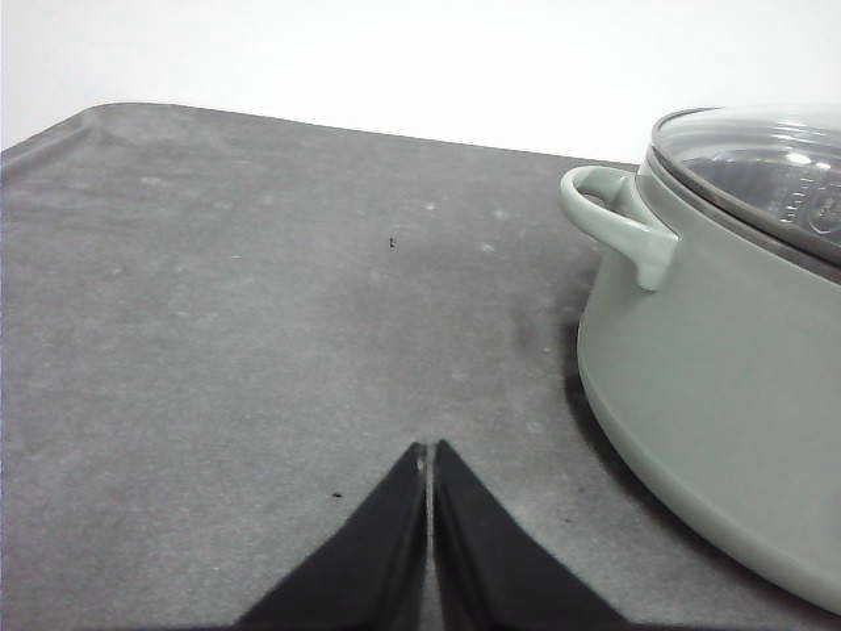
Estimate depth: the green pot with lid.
About 21.6 cm.
